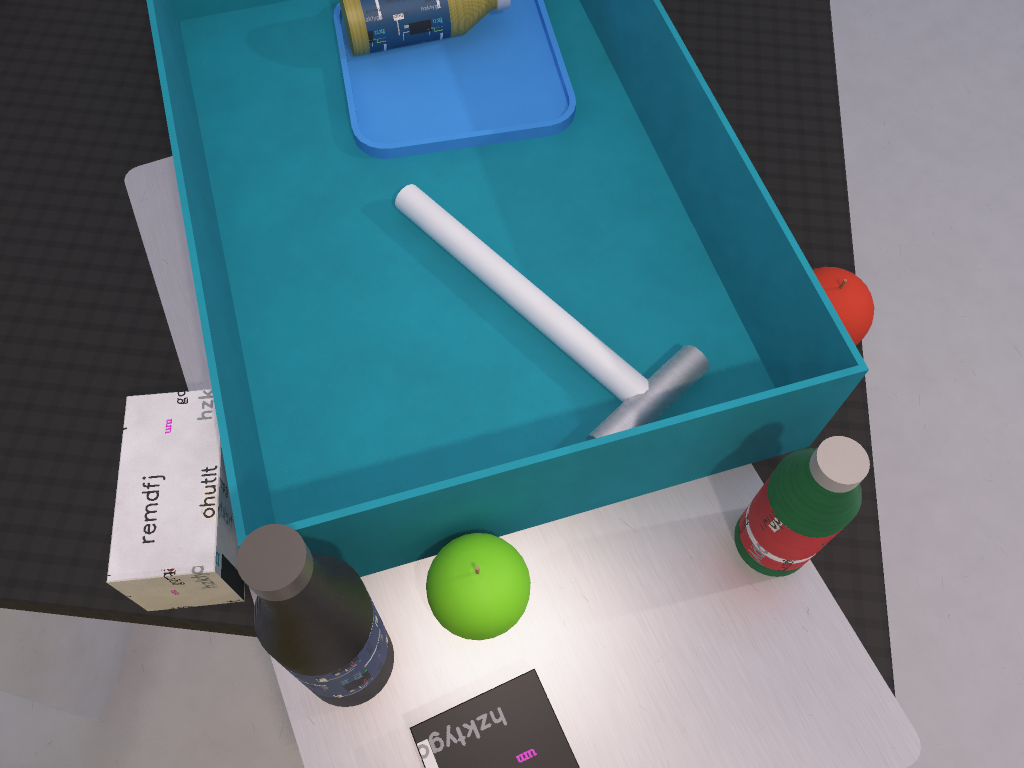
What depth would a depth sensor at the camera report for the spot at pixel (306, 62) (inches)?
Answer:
33.1 inches
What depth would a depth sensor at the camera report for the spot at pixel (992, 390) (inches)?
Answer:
61.1 inches
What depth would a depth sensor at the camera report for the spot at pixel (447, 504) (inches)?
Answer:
21.2 inches
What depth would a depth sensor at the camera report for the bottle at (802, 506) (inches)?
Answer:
20.6 inches
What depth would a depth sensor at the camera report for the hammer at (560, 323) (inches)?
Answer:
26.7 inches
